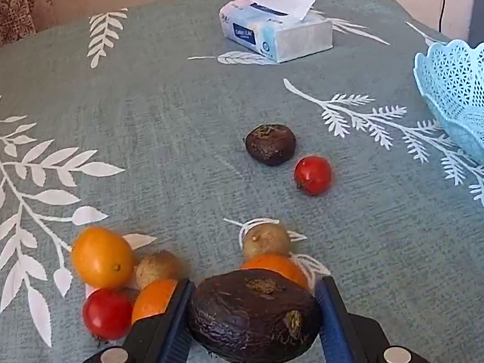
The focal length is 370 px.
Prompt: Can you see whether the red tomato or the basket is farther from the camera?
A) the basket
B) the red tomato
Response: A

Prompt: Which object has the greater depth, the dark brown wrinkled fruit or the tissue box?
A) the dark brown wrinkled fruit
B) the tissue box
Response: B

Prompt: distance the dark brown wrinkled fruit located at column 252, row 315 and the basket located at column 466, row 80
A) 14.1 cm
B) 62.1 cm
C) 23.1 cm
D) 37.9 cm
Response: D

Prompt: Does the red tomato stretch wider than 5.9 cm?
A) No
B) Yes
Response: A

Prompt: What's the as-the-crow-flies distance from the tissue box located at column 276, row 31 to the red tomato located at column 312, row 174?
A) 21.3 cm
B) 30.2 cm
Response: A

